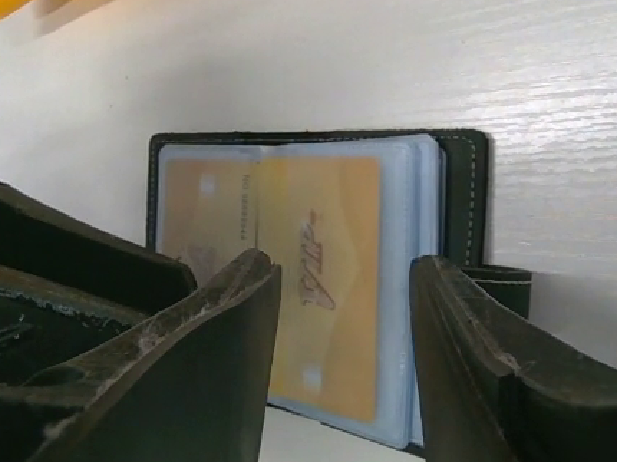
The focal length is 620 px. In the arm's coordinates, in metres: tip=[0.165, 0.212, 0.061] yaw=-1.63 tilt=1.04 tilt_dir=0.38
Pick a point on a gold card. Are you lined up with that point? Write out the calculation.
Gold card: at (317, 197)
Going straight down, the gripper lands at: (451, 255)
Offset right in the picture ≈ -0.046 m
Offset up in the picture ≈ 0.018 m
Picture right, in the arm's axes = (cos(yaw), sin(yaw)) = (cos(-1.63), sin(-1.63)) = (-0.059, -0.998)
Picture up, in the arm's axes = (-sin(yaw), cos(yaw)) = (0.998, -0.059)
Move = offset right * picture right + offset up * picture up = -0.046 * (-0.059, -0.998) + 0.018 * (0.998, -0.059) = (0.021, 0.045) m
Target = tip + move = (0.165, 0.212) + (0.021, 0.045) = (0.186, 0.257) m
Distance to move = sqrt(0.021^2 + 0.045^2) = 0.050 m
Lined up (within 0.02 m)? 0.050 >= 0.02, so no
